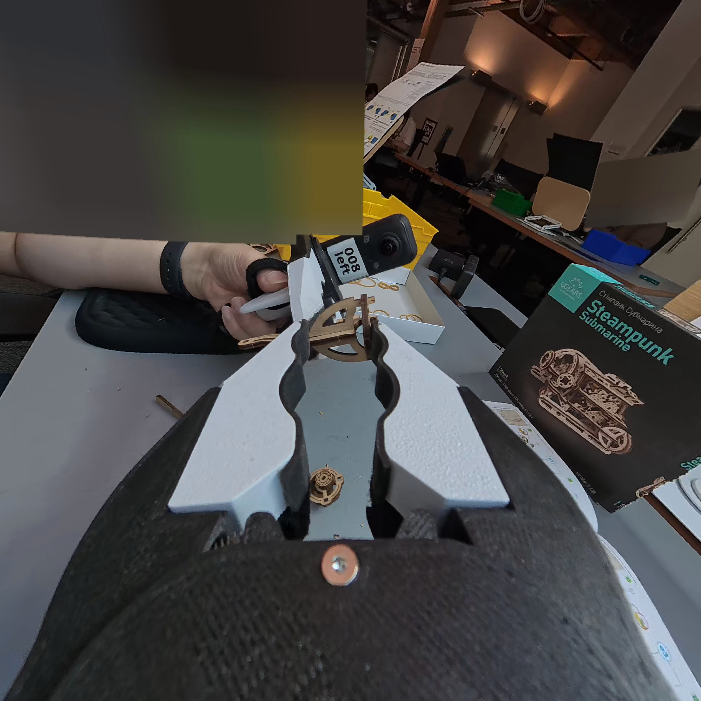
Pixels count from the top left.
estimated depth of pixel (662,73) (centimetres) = 355.6
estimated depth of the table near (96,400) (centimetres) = 24.5
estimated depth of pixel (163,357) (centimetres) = 29.8
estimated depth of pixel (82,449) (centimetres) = 21.5
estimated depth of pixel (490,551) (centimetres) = 5.6
